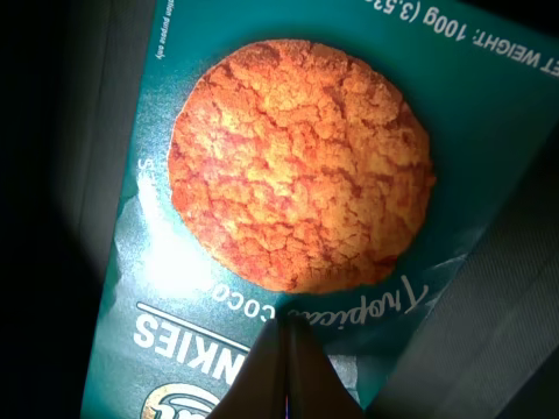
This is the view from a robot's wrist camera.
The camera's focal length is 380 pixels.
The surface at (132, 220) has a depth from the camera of 9 cm.
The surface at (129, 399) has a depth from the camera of 11 cm.
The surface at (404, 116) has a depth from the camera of 8 cm.
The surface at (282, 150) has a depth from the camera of 8 cm.
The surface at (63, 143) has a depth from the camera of 14 cm.
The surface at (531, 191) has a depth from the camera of 11 cm.
